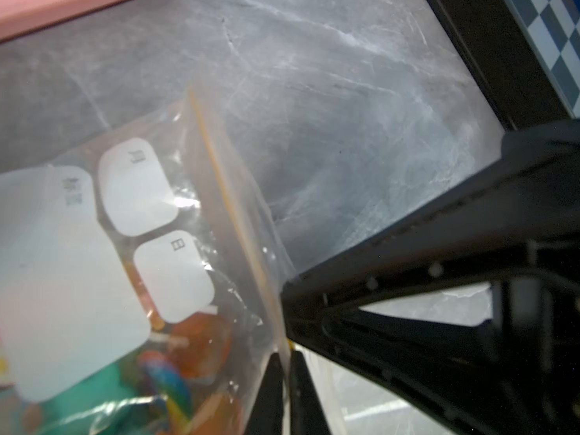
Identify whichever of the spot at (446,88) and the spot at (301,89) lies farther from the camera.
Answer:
spot at (446,88)
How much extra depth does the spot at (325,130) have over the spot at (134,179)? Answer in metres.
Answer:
0.051
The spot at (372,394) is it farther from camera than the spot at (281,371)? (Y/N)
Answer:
Y
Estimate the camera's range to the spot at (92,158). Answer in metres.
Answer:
0.093
